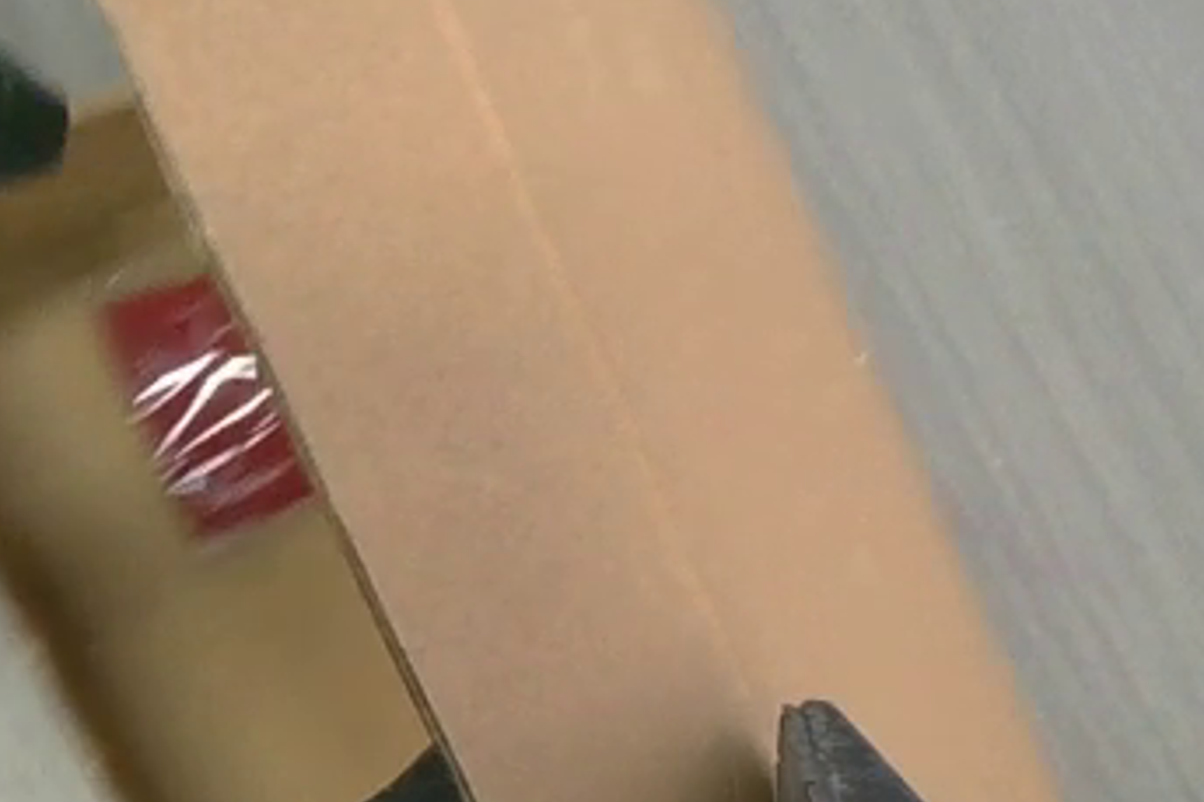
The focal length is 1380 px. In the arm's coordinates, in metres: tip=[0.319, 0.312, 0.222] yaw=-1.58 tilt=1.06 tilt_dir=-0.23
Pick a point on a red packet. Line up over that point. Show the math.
Red packet: at (201, 393)
Going straight down, the gripper lands at: (658, 717)
Offset right in the picture ≈ -0.042 m
Offset up in the picture ≈ 0.078 m
Picture right, in the arm's axes = (cos(yaw), sin(yaw)) = (cos(-1.58), sin(-1.58)) = (-0.009, -1.000)
Picture up, in the arm's axes = (-sin(yaw), cos(yaw)) = (1.000, -0.009)
Move = offset right × picture right + offset up × picture up = -0.042 × (-0.009, -1.000) + 0.078 × (1.000, -0.009) = (0.078, 0.041) m
New position = tip + move = (0.319, 0.312) + (0.078, 0.041) = (0.397, 0.353) m
Length of the move = √(0.078² + 0.041²) = 0.088 m
Lined up before moving (within 0.02 m)? 0.088 ≥ 0.02, so no
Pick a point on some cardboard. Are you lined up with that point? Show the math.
Cardboard: at (481, 169)
Going straight down, the gripper lands at: (658, 717)
Offset right in the picture ≈ -0.025 m
Offset up in the picture ≈ 0.053 m
Picture right, in the arm's axes = (cos(yaw), sin(yaw)) = (cos(-1.58), sin(-1.58)) = (-0.009, -1.000)
Picture up, in the arm's axes = (-sin(yaw), cos(yaw)) = (1.000, -0.009)
Move = offset right × picture right + offset up × picture up = -0.025 × (-0.009, -1.000) + 0.053 × (1.000, -0.009) = (0.053, 0.025) m
New position = tip + move = (0.319, 0.312) + (0.053, 0.025) = (0.372, 0.337) m
Length of the move = √(0.053² + 0.025²) = 0.059 m
Lined up (within 0.02 m)? 0.059 ≥ 0.02, so no
